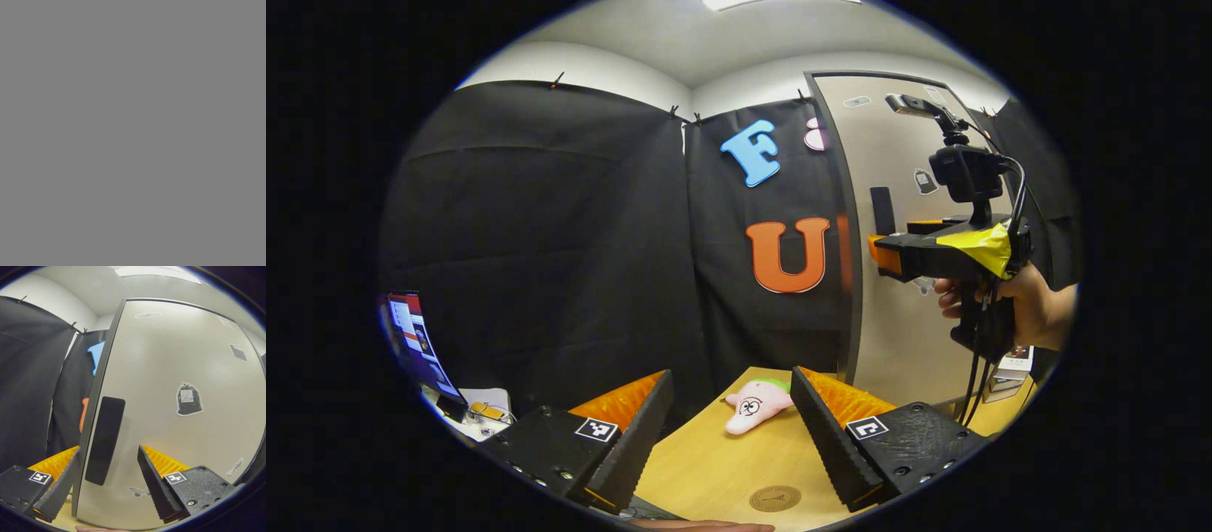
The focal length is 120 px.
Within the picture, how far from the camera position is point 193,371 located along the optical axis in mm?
155

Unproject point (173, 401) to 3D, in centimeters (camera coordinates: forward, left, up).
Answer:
(15.3, -5.4, -0.3)

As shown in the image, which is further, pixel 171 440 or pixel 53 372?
pixel 53 372

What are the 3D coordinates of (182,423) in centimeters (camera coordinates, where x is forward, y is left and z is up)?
(14.5, -6.7, -3.5)

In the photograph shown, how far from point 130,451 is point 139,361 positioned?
0.149 metres

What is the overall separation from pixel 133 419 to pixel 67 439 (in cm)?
40.3

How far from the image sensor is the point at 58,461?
0.083 meters

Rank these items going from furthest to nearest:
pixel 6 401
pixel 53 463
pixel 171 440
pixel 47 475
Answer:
pixel 6 401 > pixel 171 440 > pixel 53 463 > pixel 47 475

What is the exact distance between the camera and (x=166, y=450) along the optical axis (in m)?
0.140

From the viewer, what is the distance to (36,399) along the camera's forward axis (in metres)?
0.393

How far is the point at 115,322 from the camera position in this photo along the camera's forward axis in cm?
20.3

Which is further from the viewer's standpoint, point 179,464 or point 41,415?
point 41,415

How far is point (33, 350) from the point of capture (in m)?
0.368

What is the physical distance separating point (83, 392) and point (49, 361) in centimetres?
24.9

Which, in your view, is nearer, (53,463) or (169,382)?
(53,463)

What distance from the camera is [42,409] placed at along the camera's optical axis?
1.308ft

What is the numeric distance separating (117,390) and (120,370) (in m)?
0.035

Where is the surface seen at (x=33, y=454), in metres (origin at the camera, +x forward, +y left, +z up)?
(0.343, 0.445, -0.297)

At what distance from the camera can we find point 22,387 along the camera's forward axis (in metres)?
0.362

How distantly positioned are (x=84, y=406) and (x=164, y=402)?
0.396m

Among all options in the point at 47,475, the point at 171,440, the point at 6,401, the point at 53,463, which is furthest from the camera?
the point at 6,401

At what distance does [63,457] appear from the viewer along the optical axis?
0.311 feet

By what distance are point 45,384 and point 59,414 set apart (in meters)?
0.167
